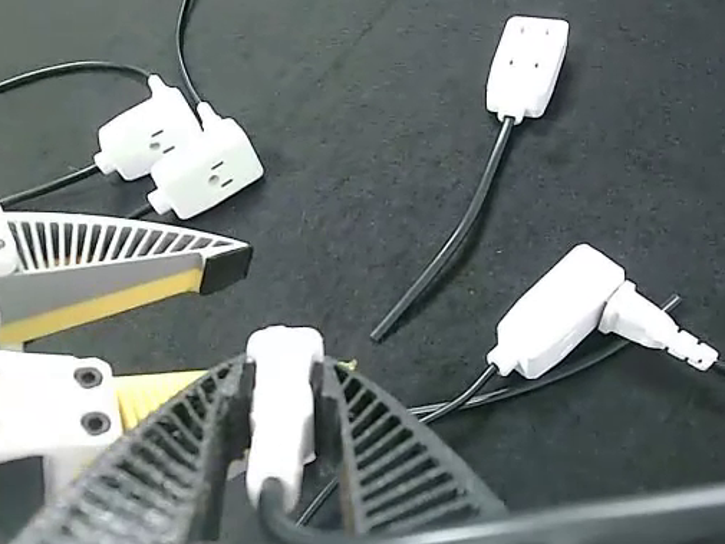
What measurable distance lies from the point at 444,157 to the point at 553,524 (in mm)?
238

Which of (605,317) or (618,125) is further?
(618,125)

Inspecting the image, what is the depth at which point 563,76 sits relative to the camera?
0.310 meters

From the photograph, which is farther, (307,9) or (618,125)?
(307,9)

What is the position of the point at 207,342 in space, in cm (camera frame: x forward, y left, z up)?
(28.0, 6.7, -3.1)

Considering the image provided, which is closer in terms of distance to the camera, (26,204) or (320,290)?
(320,290)

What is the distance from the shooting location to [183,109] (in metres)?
0.318

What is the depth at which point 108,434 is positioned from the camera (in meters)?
0.113

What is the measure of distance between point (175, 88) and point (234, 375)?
27.7 centimetres

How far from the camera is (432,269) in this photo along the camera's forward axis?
27.6 cm

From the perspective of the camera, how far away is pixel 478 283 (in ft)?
0.885

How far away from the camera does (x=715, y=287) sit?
25.2cm

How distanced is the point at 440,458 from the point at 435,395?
0.156 metres

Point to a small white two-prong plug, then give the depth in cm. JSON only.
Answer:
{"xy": [279, 424], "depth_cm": 11.4}

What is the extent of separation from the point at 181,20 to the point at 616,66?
0.238m

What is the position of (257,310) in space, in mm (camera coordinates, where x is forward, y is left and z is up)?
(282, 46, -17)

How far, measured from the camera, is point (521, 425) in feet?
0.791

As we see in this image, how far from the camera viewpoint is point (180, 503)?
0.086 metres
